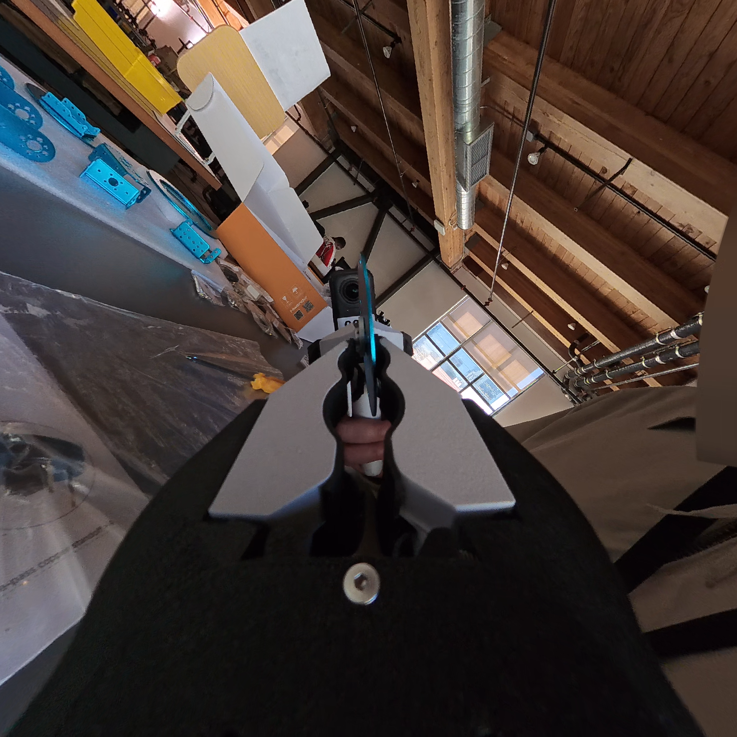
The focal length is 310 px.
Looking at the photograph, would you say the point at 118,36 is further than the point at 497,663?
Yes

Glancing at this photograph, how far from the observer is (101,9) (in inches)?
41.17

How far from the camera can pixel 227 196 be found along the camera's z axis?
10.269 ft

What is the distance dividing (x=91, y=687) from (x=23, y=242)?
0.883ft

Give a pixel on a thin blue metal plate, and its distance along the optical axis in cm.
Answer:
[367,319], 13.0 cm

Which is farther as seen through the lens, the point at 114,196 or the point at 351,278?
the point at 114,196

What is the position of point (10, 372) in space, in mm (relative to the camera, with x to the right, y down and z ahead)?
(-159, 2, 137)

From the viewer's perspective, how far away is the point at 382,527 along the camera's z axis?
1.051 ft

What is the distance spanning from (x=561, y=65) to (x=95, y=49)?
3332 millimetres

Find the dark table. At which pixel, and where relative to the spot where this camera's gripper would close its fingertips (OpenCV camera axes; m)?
(80,247), offset (-0.224, -0.079, 0.087)

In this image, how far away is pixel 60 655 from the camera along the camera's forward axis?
9.4 cm

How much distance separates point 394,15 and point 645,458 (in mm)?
4994

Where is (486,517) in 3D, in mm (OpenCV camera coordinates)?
(24, 31, 64)

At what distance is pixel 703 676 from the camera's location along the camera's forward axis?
144 mm

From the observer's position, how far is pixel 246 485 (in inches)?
2.72

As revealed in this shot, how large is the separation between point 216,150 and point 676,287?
4273mm

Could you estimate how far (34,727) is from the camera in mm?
40

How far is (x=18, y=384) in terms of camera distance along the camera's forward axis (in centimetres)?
13.7
